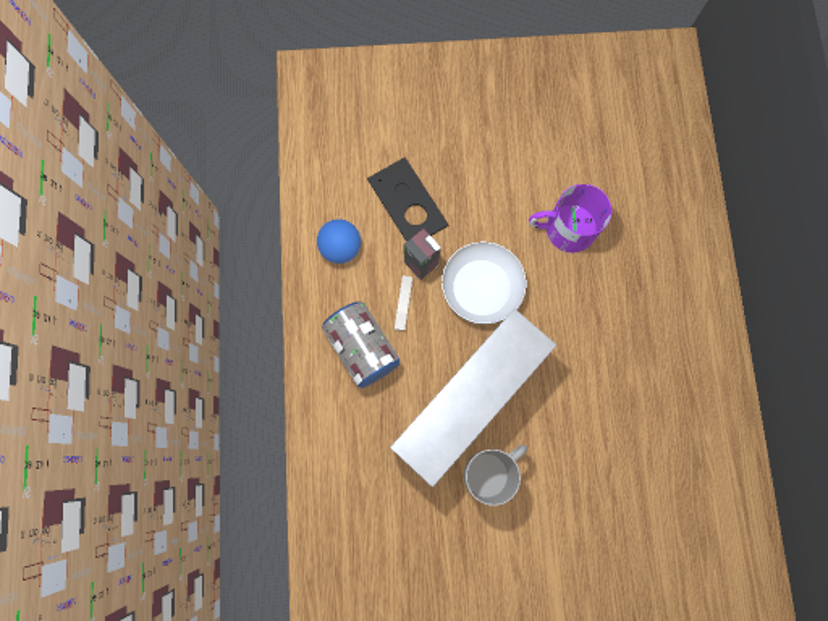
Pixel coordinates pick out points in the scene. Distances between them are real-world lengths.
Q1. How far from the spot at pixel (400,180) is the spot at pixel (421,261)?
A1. 185mm.

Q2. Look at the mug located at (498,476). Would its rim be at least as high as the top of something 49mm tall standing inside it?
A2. Yes.

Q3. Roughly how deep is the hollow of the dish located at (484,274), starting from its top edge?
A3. 33mm.

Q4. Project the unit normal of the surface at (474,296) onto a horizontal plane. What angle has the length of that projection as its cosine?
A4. 90°.

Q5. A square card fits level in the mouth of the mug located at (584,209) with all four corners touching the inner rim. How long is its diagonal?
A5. 78mm.

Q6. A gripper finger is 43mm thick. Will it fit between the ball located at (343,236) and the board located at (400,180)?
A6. Yes.

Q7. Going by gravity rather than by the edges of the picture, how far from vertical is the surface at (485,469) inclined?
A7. 90°.

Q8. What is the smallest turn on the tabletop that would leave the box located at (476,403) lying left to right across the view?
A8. 48°.

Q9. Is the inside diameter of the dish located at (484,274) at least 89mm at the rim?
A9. Yes.

